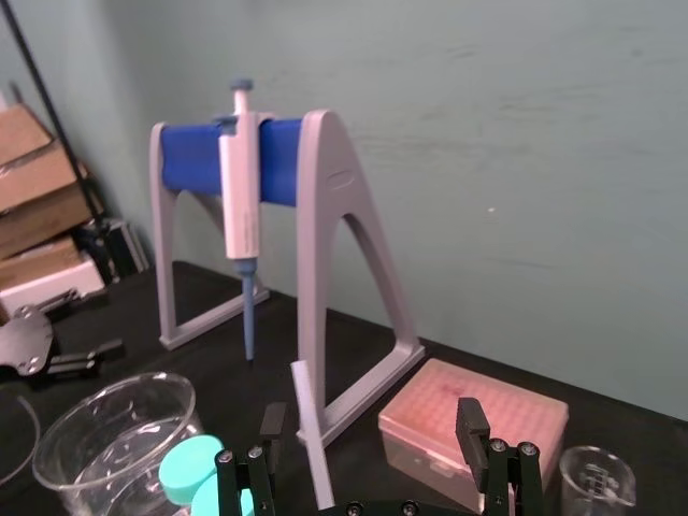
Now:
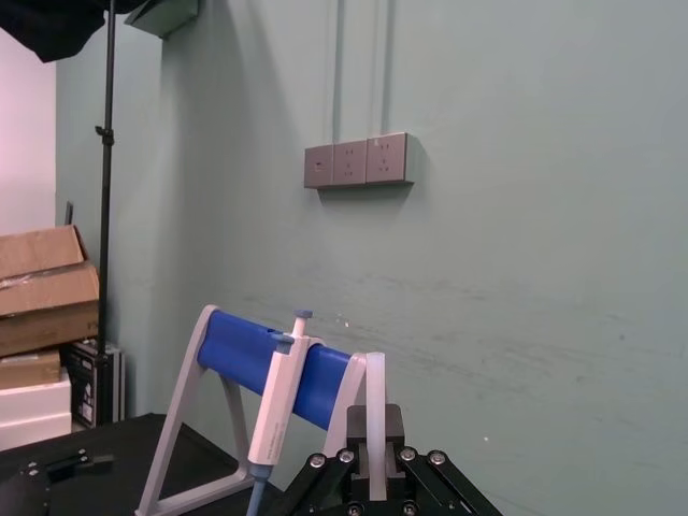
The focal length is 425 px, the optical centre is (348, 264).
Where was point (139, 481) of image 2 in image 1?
[159, 316]
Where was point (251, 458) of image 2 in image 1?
[228, 254]
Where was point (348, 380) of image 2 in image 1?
[305, 143]
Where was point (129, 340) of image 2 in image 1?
[133, 211]
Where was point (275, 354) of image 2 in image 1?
[222, 139]
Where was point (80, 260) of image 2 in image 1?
[47, 141]
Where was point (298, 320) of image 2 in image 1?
[238, 94]
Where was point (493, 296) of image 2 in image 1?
[482, 46]
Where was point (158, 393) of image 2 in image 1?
[175, 253]
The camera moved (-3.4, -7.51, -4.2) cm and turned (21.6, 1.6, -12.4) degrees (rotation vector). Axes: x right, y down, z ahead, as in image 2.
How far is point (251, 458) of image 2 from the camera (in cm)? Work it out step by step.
Same point in image 1: (228, 254)
Lens distortion: small
Corrected for the turn = (228, 254) rotated by (-21.6, -1.6, 12.4) degrees = (195, 390)
Shift in y = 390 - 458 = -68 px
Pixels from centre = 390 - 264 = 126 px
Depth = (focal length * move down - pixels from centre * move ahead) / shift = (425 * (-7.51) - 126 * (-4.2)) / (-68) = (-3191.75 - (-529.2)) / (-68) = -2662.55 / (-68) = 39.2 cm
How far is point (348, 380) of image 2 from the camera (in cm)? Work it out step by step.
Same point in image 1: (305, 143)
Lens distortion: small
Corrected for the turn = (305, 143) rotated by (-21.6, -1.6, 12.4) degrees = (304, 298)
Shift in y = 298 - 380 = -82 px
Pixels from centre = 298 - 264 = 34 px
Depth = (focal length * move down - pixels from centre * move ahead) / shift = (425 * (-7.51) - 34 * (-4.2)) / (-82) = (-3191.75 - (-142.8)) / (-82) = -3048.95 / (-82) = 37.2 cm
